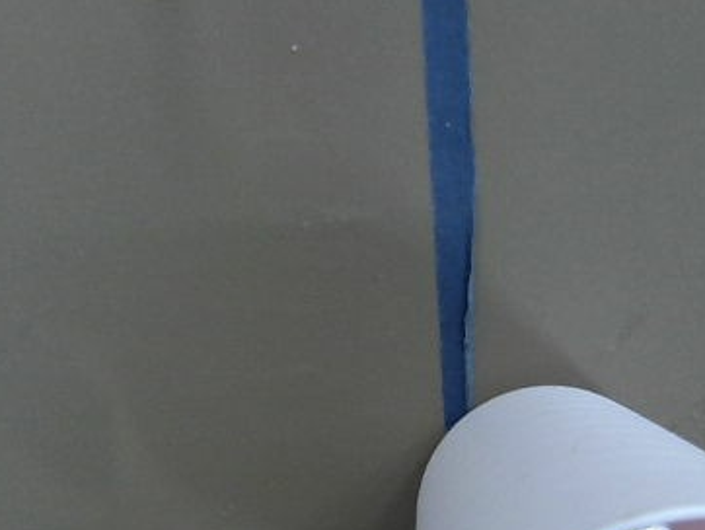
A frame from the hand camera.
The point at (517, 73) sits 7.7 in from the camera.
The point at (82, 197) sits 7.7 in from the camera.
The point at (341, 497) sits 8.3 in from the camera.
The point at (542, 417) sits 7.4 in from the camera.
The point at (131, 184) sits 7.7 in from the camera.
